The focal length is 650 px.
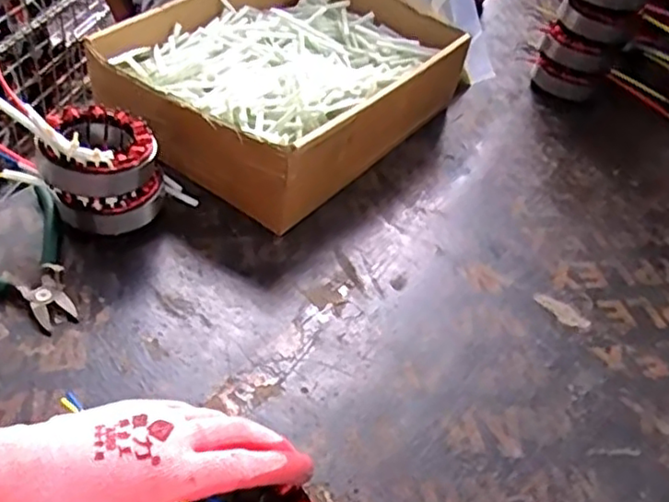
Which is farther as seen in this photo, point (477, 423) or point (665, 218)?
point (665, 218)

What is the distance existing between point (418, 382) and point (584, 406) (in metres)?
0.119

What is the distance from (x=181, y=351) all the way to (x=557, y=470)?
26.5 centimetres

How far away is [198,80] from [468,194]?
0.274m

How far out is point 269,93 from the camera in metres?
0.570

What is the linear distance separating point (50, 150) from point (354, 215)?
259mm

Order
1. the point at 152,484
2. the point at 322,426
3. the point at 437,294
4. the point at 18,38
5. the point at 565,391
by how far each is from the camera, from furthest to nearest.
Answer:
the point at 18,38, the point at 437,294, the point at 565,391, the point at 322,426, the point at 152,484

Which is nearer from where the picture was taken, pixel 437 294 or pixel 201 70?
pixel 437 294

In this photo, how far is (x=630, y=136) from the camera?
755 millimetres

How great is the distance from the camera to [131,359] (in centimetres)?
45.1

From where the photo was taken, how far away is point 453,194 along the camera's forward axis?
63.4 centimetres

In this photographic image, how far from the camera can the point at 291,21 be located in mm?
696

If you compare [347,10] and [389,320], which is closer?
[389,320]

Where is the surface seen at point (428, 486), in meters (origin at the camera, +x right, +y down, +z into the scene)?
(0.058, 0.148, 0.413)

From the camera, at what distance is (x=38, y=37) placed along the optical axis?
3.881ft

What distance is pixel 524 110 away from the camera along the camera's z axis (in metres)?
0.762

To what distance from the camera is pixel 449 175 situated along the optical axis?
652 mm

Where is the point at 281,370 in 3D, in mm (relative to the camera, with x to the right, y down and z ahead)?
(-38, 84, 460)

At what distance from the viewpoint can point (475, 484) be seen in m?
0.419

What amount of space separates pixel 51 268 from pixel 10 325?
0.054 m

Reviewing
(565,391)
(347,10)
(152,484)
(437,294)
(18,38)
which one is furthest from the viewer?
(18,38)

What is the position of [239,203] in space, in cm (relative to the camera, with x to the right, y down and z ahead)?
(-8.3, -4.1, 56.3)

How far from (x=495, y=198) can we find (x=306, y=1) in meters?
0.315
